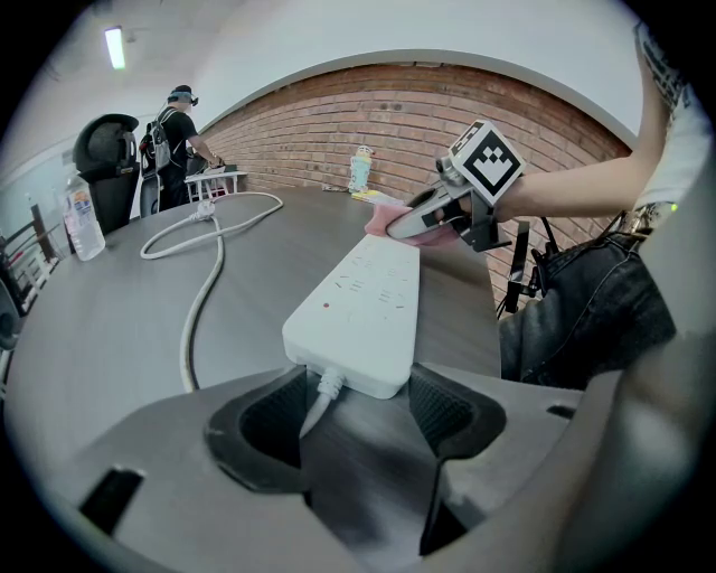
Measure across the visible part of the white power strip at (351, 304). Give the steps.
Actual size: about 8.1 cm
Edges: (316, 289), (415, 332)
Size in pixels = sqrt((415 - 316)^2 + (332 - 289)^2) = 108 px
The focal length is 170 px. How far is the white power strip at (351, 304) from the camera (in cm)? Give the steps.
Depth = focal length * actual size / size in pixels = 170 * 8.1 / 108 = 12.8 cm
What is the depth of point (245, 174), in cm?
136.2
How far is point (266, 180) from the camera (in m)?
1.231
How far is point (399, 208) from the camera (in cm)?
22.7
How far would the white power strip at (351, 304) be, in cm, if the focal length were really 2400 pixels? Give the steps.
Depth = focal length * actual size / size in pixels = 2400 * 8.1 / 108 = 180.0 cm
